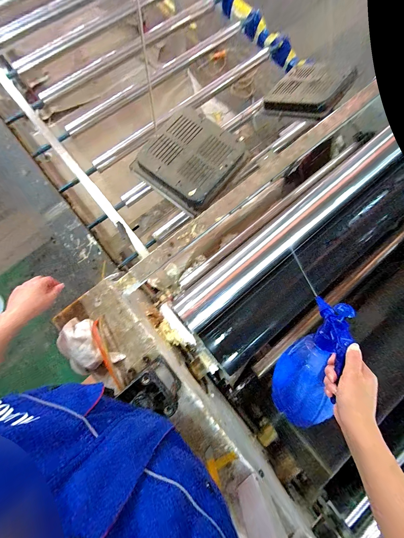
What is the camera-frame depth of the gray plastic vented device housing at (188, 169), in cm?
70.4
